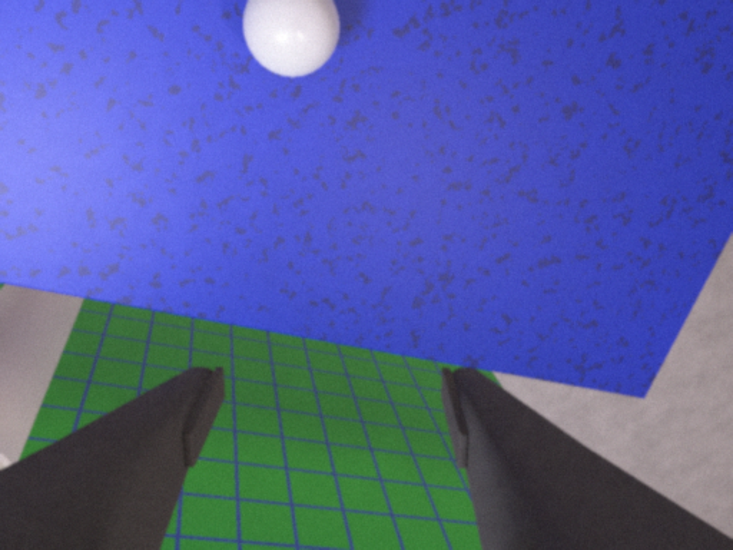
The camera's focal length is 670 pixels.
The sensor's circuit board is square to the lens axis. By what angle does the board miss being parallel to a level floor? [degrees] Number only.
27
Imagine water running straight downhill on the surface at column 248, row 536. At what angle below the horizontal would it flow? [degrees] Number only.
90
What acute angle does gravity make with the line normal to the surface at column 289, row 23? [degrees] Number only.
10
